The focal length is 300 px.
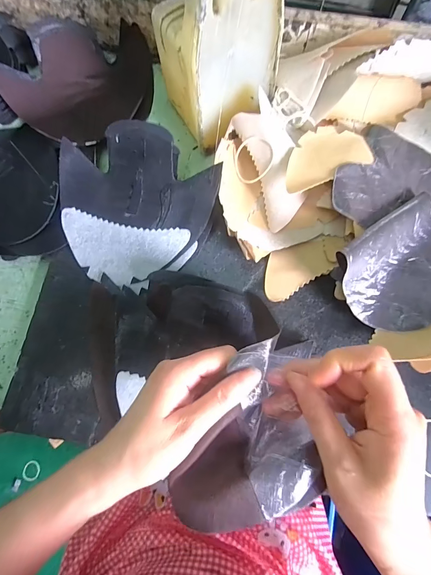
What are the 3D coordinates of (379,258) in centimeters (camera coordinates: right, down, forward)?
(16.9, -3.0, 31.3)

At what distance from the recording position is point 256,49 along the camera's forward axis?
1.097 feet

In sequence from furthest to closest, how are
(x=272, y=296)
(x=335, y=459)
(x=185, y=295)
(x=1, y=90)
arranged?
(x=1, y=90) → (x=272, y=296) → (x=185, y=295) → (x=335, y=459)

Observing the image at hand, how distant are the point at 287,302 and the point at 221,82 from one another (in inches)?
10.38

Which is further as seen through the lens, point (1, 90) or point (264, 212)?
point (1, 90)

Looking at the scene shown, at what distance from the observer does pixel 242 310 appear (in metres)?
0.29

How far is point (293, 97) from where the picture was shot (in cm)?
38.5

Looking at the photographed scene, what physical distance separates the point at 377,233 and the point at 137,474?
291 mm

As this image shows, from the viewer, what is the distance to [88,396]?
1.053ft

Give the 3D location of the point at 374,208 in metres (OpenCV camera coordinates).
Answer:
(0.168, -0.083, 0.322)

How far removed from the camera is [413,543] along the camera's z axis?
182mm

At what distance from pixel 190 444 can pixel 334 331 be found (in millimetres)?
206

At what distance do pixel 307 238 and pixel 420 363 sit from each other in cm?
16.8

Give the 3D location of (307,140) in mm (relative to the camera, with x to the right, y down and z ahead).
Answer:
(108, -172, 356)

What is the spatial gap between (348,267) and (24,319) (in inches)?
14.51

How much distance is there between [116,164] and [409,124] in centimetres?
36.1

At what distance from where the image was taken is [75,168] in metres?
0.37

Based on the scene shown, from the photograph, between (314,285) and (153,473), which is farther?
(314,285)

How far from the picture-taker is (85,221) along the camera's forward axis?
0.36 meters

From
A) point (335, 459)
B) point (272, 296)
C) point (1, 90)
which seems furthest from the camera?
point (1, 90)

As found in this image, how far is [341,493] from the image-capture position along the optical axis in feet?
0.60

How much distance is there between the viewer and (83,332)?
0.34 meters

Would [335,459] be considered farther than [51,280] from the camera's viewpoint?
No
